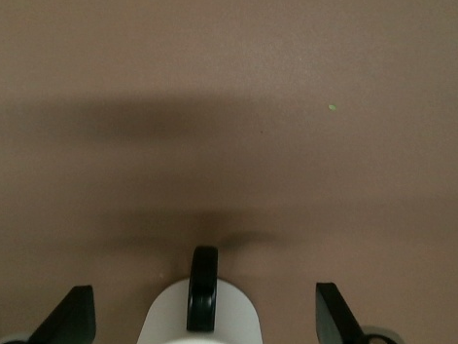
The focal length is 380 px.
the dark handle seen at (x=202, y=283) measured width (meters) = 0.016
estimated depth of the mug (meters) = 0.214
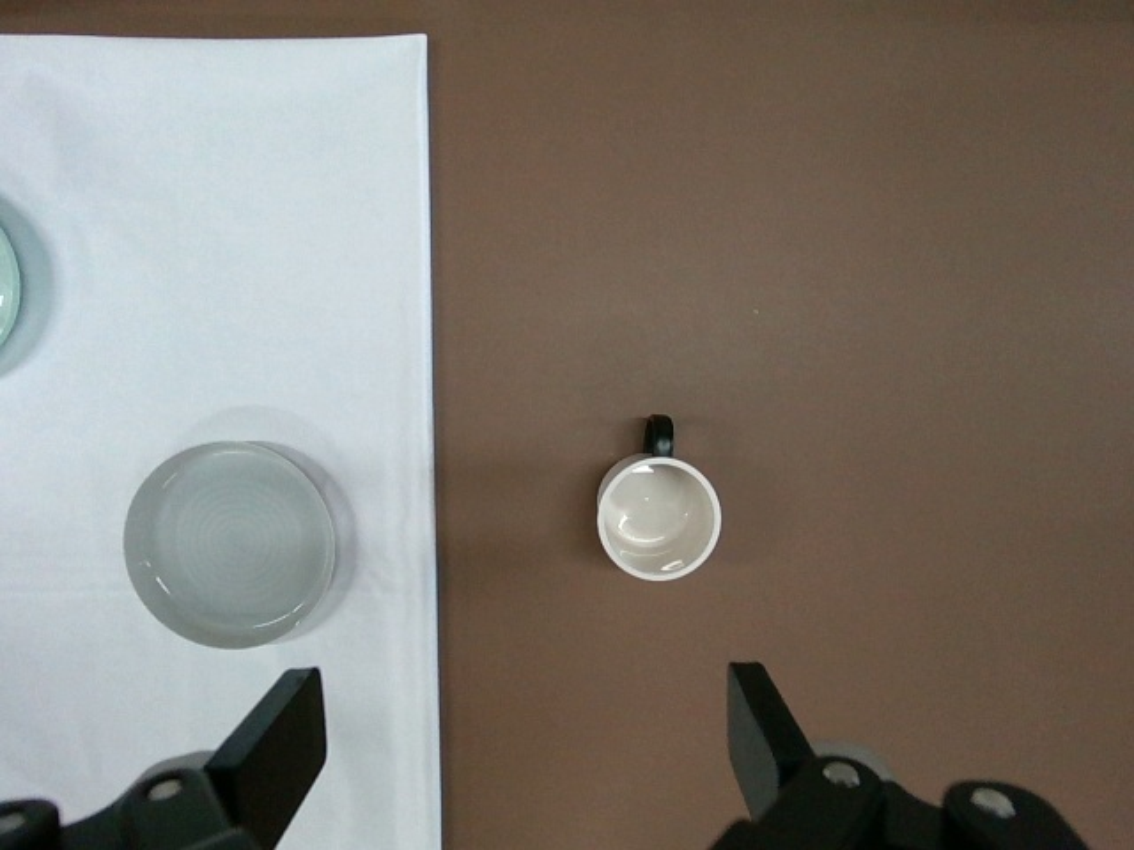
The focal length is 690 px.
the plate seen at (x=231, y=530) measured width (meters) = 0.185
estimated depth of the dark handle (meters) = 0.568
